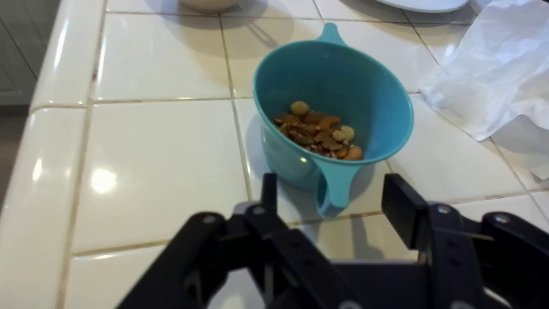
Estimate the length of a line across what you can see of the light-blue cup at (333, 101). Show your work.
Real size ≈ 9.8 cm
Edges: (271, 168), (374, 59)
Apparent size = √((374 - 271)² + (168 - 59)²) = 150 px
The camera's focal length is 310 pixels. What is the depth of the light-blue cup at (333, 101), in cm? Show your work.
Depth = focal length · real size / apparent size = 310 · 9.8 / 150 = 20.3 cm
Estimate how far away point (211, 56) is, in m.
0.276
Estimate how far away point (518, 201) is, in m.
0.243
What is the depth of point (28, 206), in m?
0.178
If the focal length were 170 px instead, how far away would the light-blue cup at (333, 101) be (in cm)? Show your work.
Depth = focal length · real size / apparent size = 170 · 9.8 / 150 = 11.1 cm
